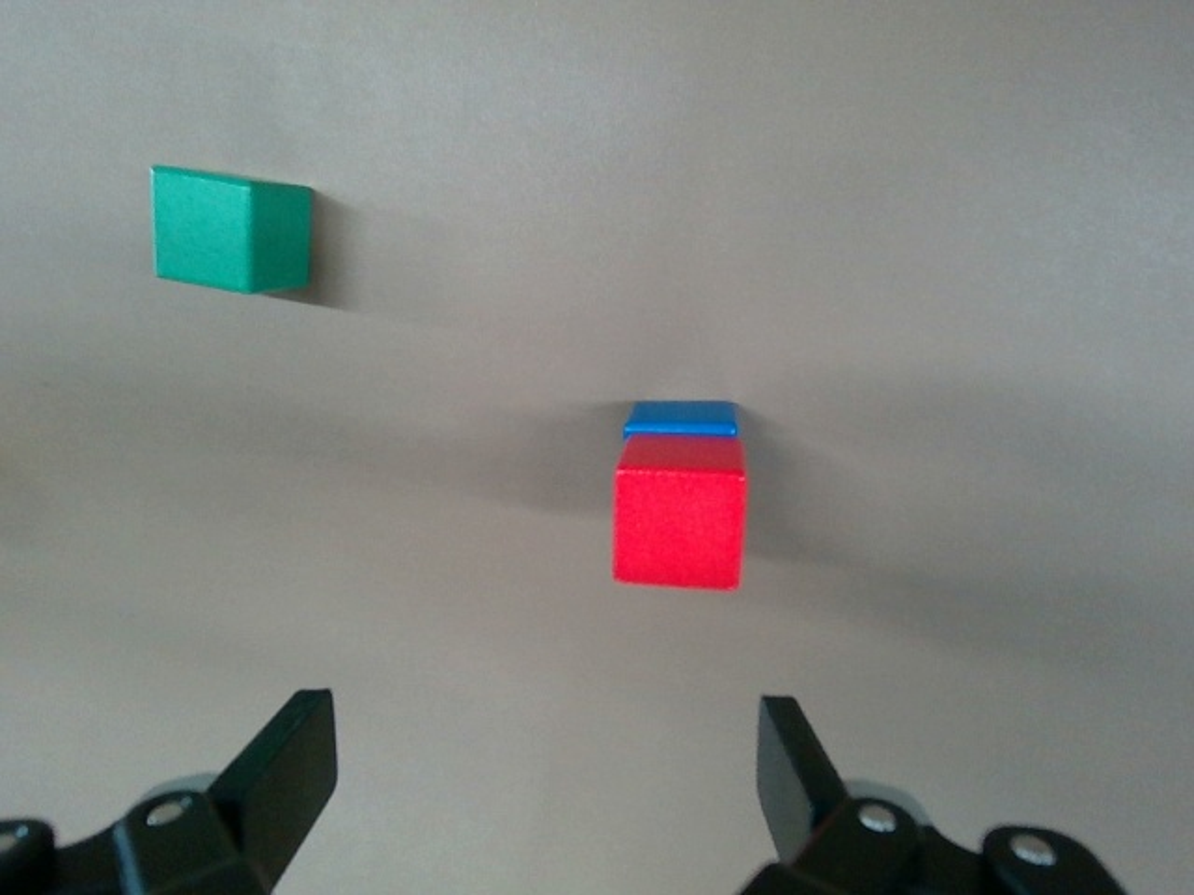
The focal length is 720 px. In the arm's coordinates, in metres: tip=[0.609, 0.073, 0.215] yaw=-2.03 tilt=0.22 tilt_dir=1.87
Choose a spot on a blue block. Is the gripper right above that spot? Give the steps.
Blue block: at (680, 420)
Spot straight below the gripper: (619, 523)
Offset right in the picture ~ 0.019 m
Offset up in the picture ~ 0.029 m
Picture right, in the arm's axes = (cos(yaw), sin(yaw)) = (cos(-2.03), sin(-2.03)) = (-0.443, -0.896)
Picture up, in the arm's axes = (-sin(yaw), cos(yaw)) = (0.896, -0.443)
Move = offset right * picture right + offset up * picture up = 0.019 * (-0.443, -0.896) + 0.029 * (0.896, -0.443) = (0.018, -0.030) m
Target = tip + move = (0.609, 0.073) + (0.018, -0.030) = (0.627, 0.043) m
Distance to move = sqrt(0.018**2 + (-0.030)**2) = 0.035 m
Lined up (within 0.02 m)? 0.035 >= 0.02, so no
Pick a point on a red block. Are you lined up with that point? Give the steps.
Red block: at (680, 528)
Spot straight below the gripper: (619, 523)
Offset right in the picture ~ 0.022 m
Offset up in the picture ~ 0.000 m
Picture right, in the arm's axes = (cos(yaw), sin(yaw)) = (cos(-2.03), sin(-2.03)) = (-0.443, -0.896)
Picture up, in the arm's axes = (-sin(yaw), cos(yaw)) = (0.896, -0.443)
Move = offset right * picture right + offset up * picture up = 0.022 * (-0.443, -0.896) + 0.000 * (0.896, -0.443) = (-0.010, -0.020) m
Target = tip + move = (0.609, 0.073) + (-0.010, -0.020) = (0.599, 0.053) m
Distance to move = sqrt((-0.010)**2 + (-0.020)**2) = 0.022 m
Lined up (within 0.02 m)? 0.022 >= 0.02, so no
